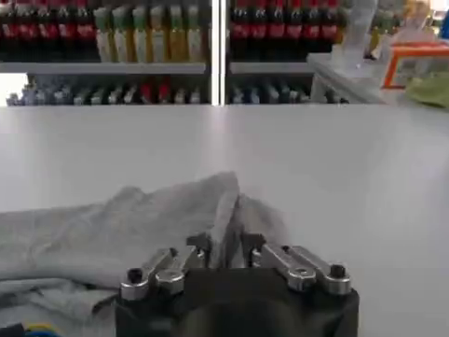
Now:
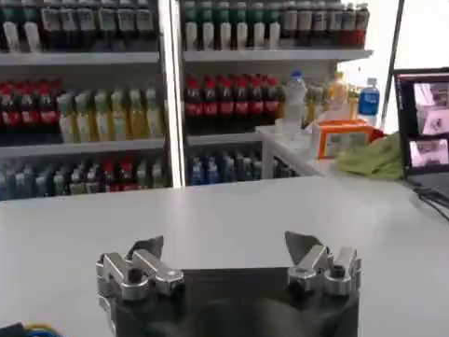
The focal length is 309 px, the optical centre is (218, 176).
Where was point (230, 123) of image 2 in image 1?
[279, 49]
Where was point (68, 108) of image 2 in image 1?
[105, 23]
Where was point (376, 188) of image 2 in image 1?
out of view
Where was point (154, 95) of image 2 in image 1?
[196, 13]
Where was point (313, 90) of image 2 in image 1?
[381, 14]
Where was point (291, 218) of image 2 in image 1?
[349, 146]
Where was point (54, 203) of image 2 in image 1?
[84, 112]
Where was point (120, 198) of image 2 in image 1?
[154, 111]
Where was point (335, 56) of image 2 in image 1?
out of view
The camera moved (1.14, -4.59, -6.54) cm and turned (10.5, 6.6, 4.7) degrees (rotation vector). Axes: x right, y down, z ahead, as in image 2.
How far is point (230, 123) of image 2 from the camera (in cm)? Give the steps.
Match in image 1: (279, 49)
Lens distortion: small
Corrected for the turn = (279, 49) rotated by (-10.5, -6.6, -4.7) degrees = (233, 110)
Disparity in y = 110 - 123 = -13 px
Pixels from centre = 110 - 176 = -66 px
Depth = (focal length * move down - pixels from centre * move ahead) / disparity = (309 * (-4.59) - (-66) * (-6.54)) / (-13) = (-1418.31 - 431.64) / (-13) = -1849.95 / (-13) = 142.3 cm
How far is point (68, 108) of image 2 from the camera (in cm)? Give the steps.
Match in image 1: (105, 23)
Lens distortion: small
Corrected for the turn = (105, 23) rotated by (-10.5, -6.6, -4.7) degrees = (62, 93)
Disparity in y = 93 - 108 = -15 px
Pixels from centre = 93 - 176 = -83 px
Depth = (focal length * move down - pixels from centre * move ahead) / disparity = (309 * (-4.59) - (-83) * (-6.54)) / (-15) = (-1418.31 - 542.82) / (-15) = -1961.13 / (-15) = 130.7 cm
